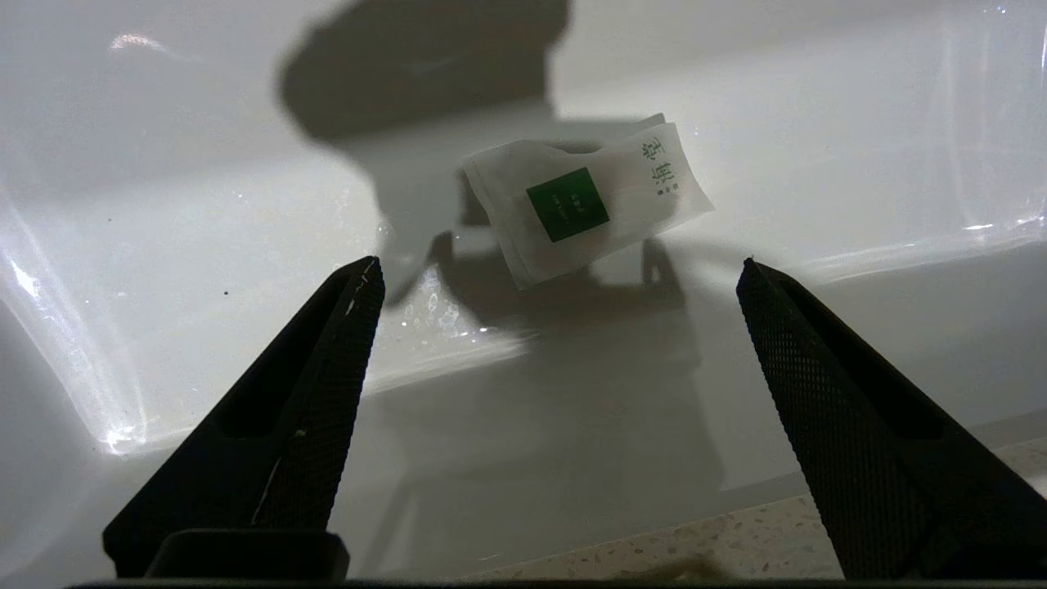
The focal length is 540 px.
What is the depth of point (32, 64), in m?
0.200
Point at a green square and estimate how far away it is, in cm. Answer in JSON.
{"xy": [565, 197], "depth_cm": 22.9}
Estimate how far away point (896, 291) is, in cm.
25.3
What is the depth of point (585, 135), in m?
0.238
